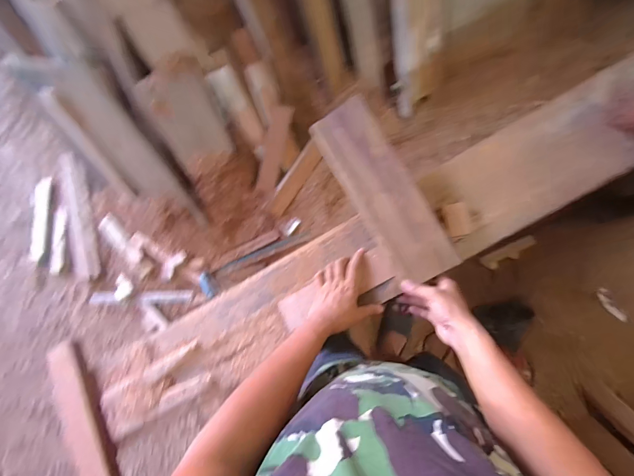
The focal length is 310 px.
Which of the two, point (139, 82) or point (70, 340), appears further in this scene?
point (139, 82)

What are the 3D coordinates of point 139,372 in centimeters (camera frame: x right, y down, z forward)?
(-40.8, 30.9, 72.2)

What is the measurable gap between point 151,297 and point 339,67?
1.208 meters

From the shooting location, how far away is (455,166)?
74.6 centimetres

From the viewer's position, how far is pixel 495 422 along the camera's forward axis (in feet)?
1.351

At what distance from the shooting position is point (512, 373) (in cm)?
42.3

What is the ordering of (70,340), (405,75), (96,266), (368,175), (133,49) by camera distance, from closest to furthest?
(368,175), (70,340), (133,49), (405,75), (96,266)

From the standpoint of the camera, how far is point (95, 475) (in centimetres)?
74.3

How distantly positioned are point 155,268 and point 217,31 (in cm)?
94.8

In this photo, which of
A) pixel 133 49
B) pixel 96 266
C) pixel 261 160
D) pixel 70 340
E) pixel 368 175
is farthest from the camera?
pixel 96 266

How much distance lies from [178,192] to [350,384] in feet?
3.494

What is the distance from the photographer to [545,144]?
692 mm

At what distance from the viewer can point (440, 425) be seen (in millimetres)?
283

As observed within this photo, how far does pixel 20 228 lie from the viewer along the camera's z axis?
153.8 cm

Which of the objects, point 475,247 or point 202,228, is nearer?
point 475,247

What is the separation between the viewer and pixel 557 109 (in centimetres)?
68.7

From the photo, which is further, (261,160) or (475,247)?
(261,160)

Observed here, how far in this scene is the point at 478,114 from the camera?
1.088m

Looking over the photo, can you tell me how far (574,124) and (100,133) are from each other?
132.8 cm

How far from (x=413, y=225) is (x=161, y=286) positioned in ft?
3.979

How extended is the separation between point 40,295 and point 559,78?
2.369m

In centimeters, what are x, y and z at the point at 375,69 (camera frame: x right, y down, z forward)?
(19.6, -56.2, 104.8)

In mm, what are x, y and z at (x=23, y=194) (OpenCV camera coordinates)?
(-1511, -225, 1613)
